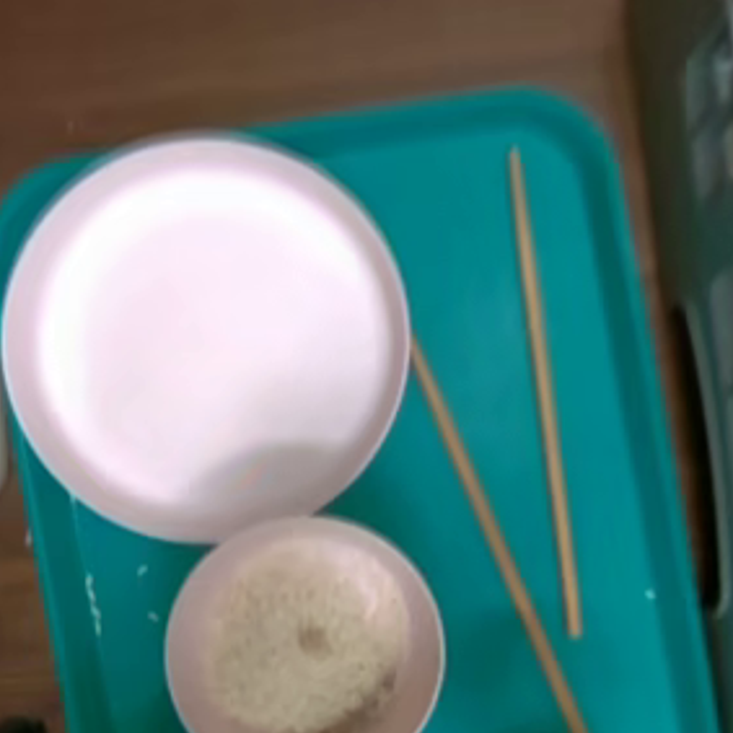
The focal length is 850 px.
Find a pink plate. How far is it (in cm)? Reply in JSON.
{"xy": [205, 330], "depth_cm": 40.3}
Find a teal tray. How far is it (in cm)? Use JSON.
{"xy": [418, 154], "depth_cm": 41.4}
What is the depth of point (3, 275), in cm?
38.9
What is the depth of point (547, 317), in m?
0.42
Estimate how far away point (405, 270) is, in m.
0.41
